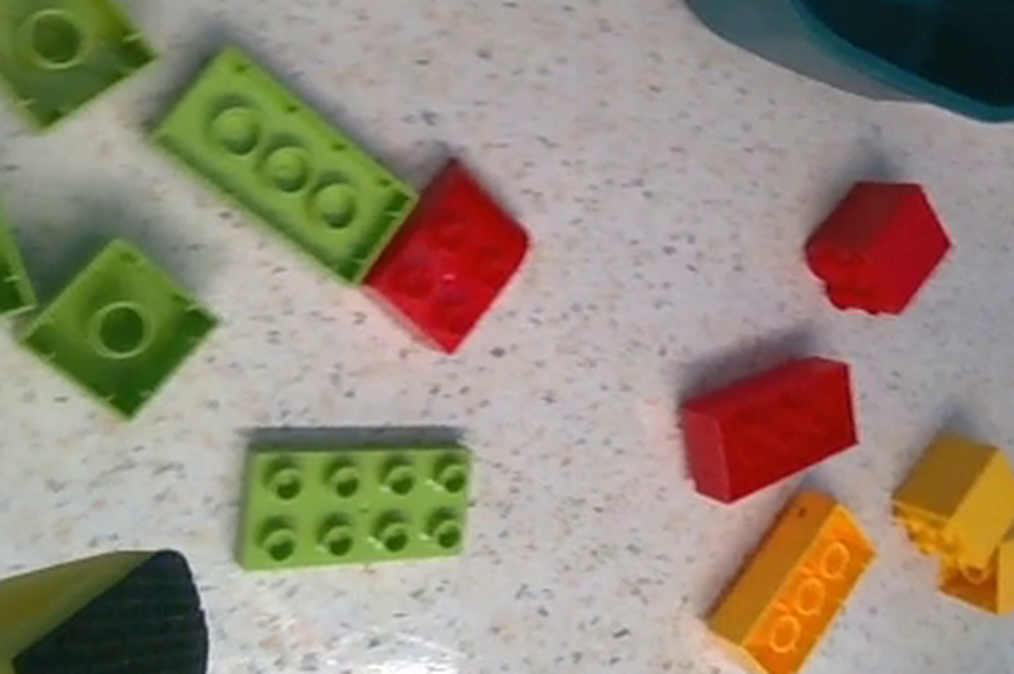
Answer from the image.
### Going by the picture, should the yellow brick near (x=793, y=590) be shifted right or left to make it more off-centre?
right

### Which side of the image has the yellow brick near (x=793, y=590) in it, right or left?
right

